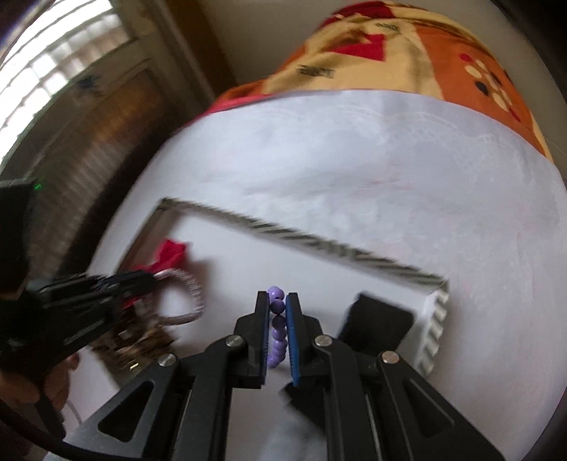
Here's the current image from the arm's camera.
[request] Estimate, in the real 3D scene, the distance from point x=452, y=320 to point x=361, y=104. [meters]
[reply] Just about 0.250 m.
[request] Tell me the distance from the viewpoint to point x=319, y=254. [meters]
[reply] 0.190 m from the camera.
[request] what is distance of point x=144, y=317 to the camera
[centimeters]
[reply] Its depth is about 21.1 cm.
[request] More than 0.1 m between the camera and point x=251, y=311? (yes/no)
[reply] yes
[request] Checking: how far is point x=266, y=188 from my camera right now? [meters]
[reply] That's 0.252 m.
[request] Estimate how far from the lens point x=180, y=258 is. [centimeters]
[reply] Around 21.8 cm.
